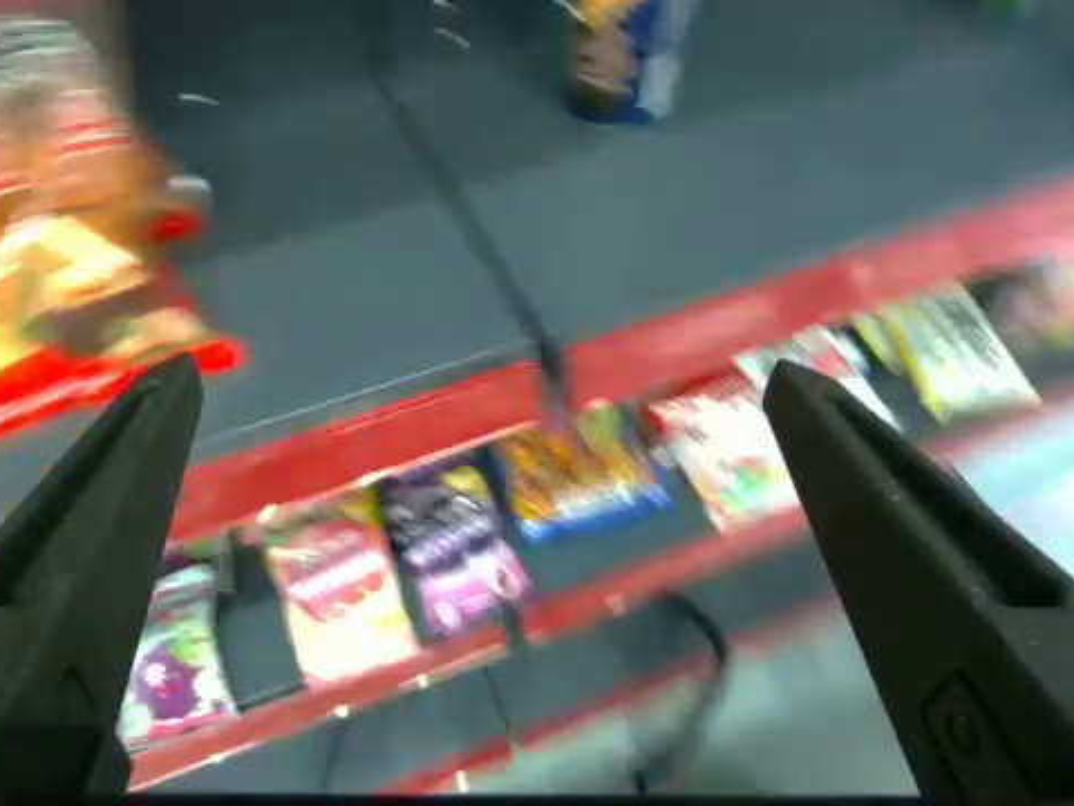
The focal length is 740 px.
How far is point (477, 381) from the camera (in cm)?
38.1
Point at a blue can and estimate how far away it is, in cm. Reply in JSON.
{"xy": [629, 34], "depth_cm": 43.9}
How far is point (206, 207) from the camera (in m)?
0.47
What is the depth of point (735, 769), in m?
1.12
